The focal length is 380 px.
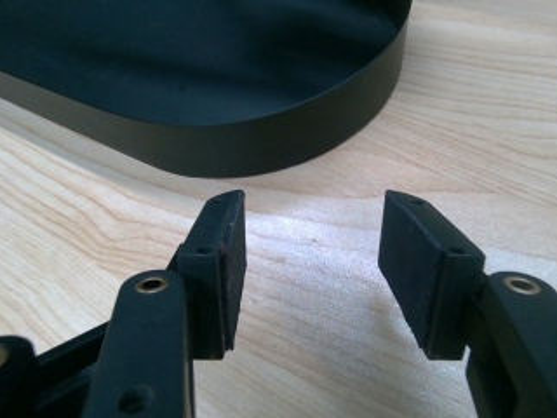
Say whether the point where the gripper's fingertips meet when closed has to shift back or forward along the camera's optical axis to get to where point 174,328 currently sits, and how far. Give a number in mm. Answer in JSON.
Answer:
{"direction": "back", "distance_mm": 54}

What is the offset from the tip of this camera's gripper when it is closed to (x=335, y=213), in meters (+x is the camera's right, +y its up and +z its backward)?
(0.010, 0.005, -0.024)

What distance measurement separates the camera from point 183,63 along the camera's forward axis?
0.639 ft

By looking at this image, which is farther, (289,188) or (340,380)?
(289,188)

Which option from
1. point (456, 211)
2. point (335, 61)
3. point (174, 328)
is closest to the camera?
point (174, 328)

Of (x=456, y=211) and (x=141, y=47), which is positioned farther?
(x=141, y=47)

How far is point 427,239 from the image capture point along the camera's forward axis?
7.6 cm

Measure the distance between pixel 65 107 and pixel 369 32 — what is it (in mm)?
144

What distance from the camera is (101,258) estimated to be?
140mm

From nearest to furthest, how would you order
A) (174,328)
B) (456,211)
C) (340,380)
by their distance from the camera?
(174,328) → (340,380) → (456,211)

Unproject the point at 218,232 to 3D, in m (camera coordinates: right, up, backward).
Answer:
(-0.013, -0.005, -0.080)

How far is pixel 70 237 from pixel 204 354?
98 mm

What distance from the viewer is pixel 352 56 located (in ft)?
0.587

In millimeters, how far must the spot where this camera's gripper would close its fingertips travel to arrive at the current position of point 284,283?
23

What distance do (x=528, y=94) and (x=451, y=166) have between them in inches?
2.03

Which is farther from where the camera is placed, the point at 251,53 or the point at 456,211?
the point at 251,53

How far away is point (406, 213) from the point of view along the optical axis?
0.087 meters

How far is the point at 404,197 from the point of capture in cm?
9.5

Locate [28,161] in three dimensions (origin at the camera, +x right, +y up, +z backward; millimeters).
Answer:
(-115, 22, -175)

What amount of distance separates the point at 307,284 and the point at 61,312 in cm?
8.5

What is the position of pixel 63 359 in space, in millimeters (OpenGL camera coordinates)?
(-36, -25, -63)

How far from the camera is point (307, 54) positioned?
184 mm

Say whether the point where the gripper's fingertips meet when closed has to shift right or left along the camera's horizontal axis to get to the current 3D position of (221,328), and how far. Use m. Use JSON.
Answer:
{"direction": "left", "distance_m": 0.021}

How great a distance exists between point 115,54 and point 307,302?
175 millimetres

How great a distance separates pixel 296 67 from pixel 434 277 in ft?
0.448

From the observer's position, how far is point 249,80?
0.591 ft

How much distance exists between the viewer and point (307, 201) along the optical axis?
141 mm
